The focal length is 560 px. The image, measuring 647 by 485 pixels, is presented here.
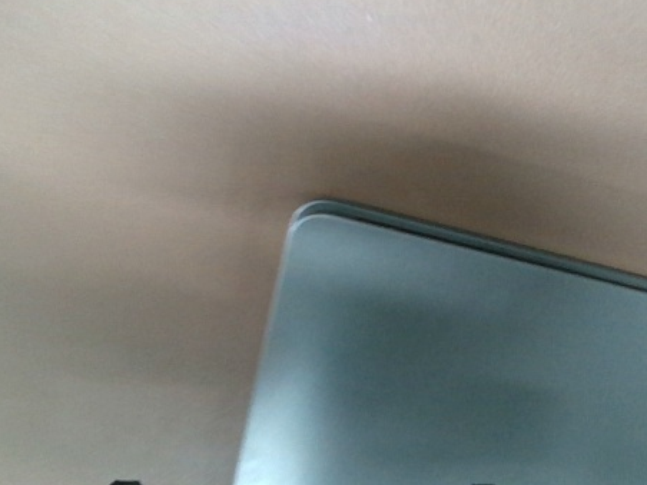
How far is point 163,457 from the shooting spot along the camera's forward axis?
8.28 inches

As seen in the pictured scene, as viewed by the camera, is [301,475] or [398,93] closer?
[398,93]

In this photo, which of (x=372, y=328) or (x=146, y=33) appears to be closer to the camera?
(x=146, y=33)

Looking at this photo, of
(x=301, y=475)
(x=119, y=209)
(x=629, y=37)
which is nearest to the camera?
(x=629, y=37)

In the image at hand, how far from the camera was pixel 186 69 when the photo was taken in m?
0.159

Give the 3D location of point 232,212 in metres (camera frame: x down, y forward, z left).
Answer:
(-0.009, 0.174, 0.028)

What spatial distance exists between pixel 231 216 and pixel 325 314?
43 mm

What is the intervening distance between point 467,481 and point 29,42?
0.669ft

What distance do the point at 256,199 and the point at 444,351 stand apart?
7.9 centimetres

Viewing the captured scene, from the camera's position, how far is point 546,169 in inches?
6.46

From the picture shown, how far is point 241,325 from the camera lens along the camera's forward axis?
18.8cm

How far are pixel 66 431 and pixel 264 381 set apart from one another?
3.24 inches

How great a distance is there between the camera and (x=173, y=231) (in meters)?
0.177

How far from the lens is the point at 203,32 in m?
0.156

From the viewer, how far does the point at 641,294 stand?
17.3 cm

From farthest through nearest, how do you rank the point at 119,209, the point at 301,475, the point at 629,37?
the point at 301,475 > the point at 119,209 > the point at 629,37

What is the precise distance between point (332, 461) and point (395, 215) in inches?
3.83

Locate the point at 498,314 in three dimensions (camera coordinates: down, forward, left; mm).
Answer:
(23, 177, -57)

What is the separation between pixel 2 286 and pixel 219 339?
0.074 meters

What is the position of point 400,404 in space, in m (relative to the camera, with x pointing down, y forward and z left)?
(0.057, 0.191, -0.027)

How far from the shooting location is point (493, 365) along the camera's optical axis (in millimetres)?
184

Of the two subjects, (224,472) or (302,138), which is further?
(224,472)

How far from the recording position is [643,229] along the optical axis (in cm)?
16.9
